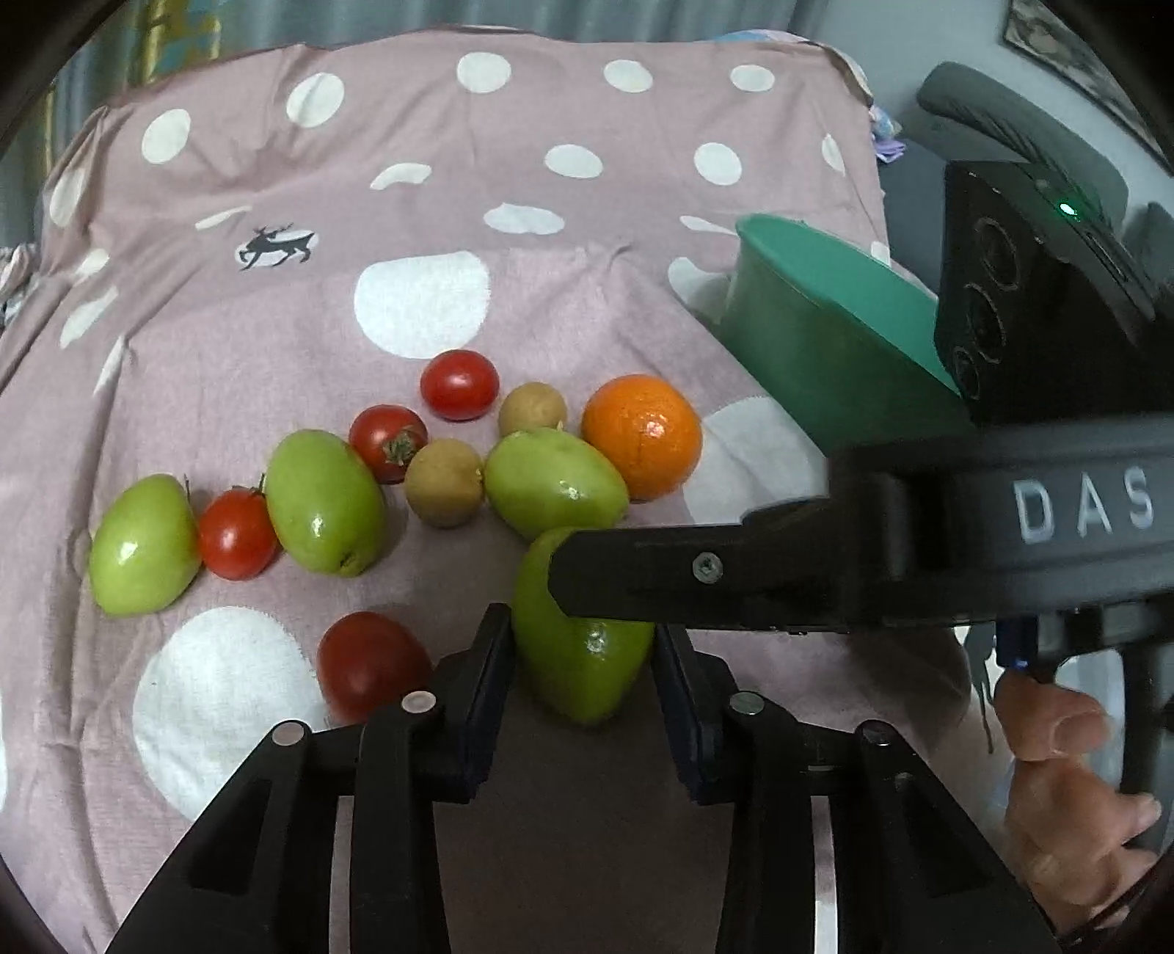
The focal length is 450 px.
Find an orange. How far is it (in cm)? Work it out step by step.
Location: (640, 435)
Edge pixels: (606, 382), (684, 483)
Size in the image = √((684 - 606)² + (483 - 382)²) = 128 px
Real size ≈ 4.1 cm
Depth = focal length · real size / size in the image = 450 · 4.1 / 128 = 14.4 cm
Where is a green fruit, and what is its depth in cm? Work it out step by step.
Location: (556, 484)
Edge pixels: (485, 491), (617, 471)
Size in the image = √((617 - 485)² + (491 - 471)²) = 134 px
Real size ≈ 3.9 cm
Depth = focal length · real size / size in the image = 450 · 3.9 / 134 = 13.1 cm
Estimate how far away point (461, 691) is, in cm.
8.0
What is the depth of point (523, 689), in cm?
11.3
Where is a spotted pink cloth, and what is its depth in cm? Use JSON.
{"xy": [441, 183], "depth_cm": 33.8}
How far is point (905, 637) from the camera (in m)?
0.12
